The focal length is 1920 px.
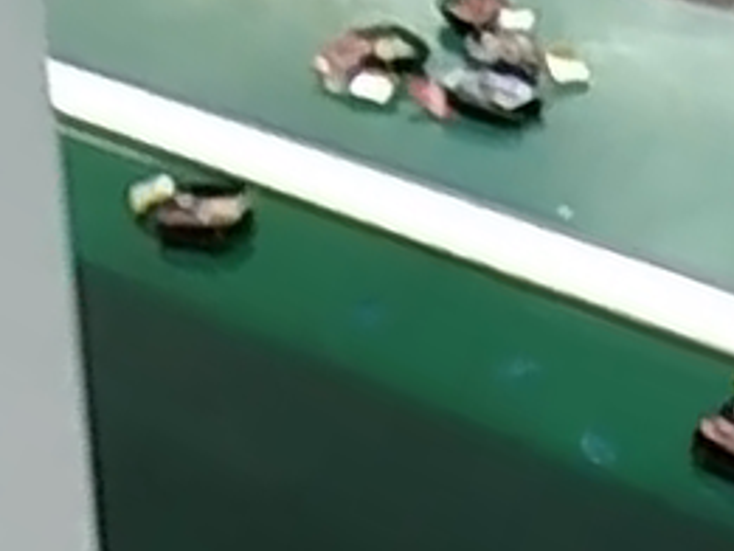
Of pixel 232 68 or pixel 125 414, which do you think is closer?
pixel 125 414

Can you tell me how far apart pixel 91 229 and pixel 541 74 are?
0.269 m

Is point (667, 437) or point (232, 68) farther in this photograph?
point (232, 68)

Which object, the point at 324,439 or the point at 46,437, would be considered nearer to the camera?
the point at 46,437

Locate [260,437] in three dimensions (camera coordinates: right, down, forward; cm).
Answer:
(-3.4, 5.2, 62.4)

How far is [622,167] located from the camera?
0.917m

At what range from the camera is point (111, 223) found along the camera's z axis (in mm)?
821

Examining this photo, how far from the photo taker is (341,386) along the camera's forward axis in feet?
2.076

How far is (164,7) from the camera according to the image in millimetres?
1018

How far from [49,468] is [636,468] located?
37.9 centimetres

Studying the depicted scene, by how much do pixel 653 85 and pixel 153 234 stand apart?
0.281 m

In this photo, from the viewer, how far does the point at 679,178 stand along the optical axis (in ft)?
2.964

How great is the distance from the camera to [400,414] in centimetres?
64.2

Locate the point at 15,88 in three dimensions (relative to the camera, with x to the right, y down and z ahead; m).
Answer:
(-0.052, -0.028, 0.289)

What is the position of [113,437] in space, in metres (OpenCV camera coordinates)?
(-0.078, 0.050, 0.599)

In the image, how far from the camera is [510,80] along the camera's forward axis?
96.2cm

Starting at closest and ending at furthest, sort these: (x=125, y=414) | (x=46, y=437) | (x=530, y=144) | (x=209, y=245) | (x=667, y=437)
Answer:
(x=46, y=437) → (x=125, y=414) → (x=667, y=437) → (x=209, y=245) → (x=530, y=144)

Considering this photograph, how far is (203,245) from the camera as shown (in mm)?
832

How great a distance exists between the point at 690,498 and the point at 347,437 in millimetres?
126

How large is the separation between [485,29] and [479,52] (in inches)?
1.38

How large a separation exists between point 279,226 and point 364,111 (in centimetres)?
13.1

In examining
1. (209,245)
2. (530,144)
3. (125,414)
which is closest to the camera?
(125,414)

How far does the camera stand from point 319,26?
104.1 cm
